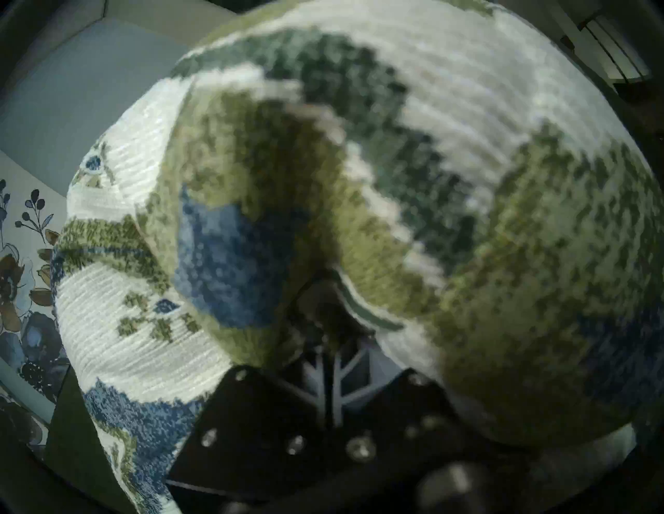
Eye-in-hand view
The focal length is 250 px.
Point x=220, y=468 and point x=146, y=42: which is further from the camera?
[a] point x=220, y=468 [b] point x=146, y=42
[b]
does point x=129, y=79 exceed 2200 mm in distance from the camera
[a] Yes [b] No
[b]
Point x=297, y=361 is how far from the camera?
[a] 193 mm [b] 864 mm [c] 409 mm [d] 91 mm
[d]
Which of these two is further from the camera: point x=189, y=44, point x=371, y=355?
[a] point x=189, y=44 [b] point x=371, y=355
[a]
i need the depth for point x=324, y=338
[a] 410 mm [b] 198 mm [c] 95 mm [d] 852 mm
[c]
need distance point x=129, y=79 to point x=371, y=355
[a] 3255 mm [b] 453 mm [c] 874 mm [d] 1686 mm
[d]
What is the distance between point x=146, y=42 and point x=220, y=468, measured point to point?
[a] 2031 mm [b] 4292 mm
[a]
